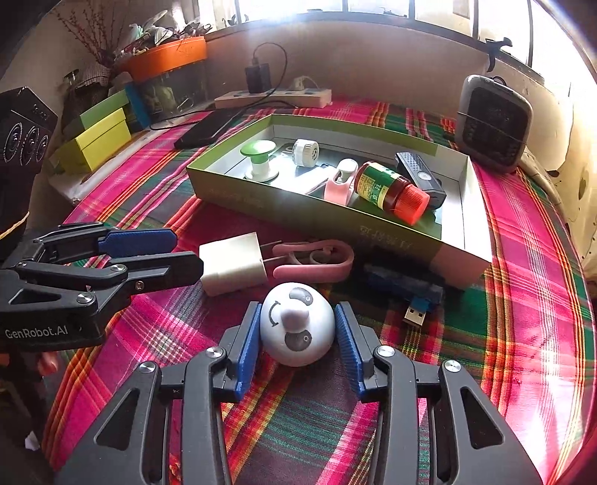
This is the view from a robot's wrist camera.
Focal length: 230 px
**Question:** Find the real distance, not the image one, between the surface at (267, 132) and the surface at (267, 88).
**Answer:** Just about 9.9 inches.

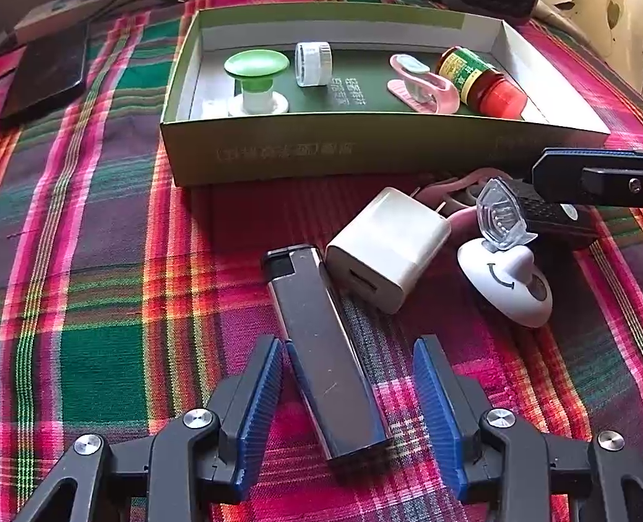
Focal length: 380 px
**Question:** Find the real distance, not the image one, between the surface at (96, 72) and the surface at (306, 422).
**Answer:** Just about 11.1 inches.

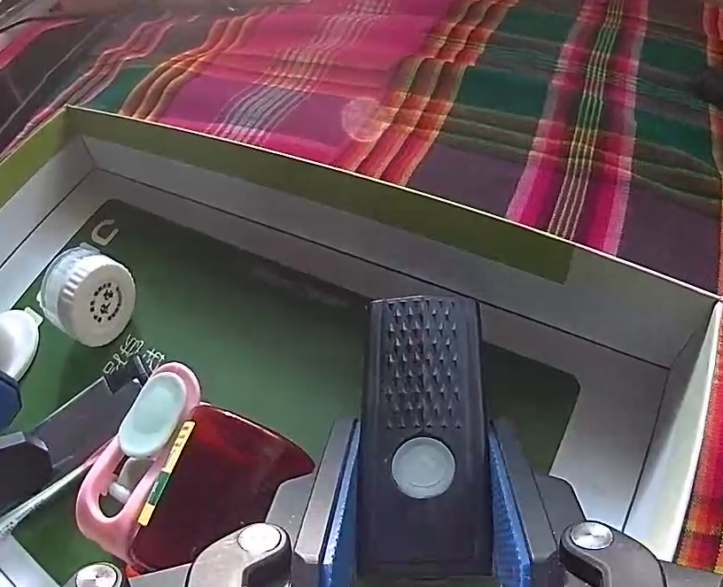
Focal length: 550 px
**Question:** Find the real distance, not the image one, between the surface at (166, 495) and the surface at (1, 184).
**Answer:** Just about 6.0 inches.

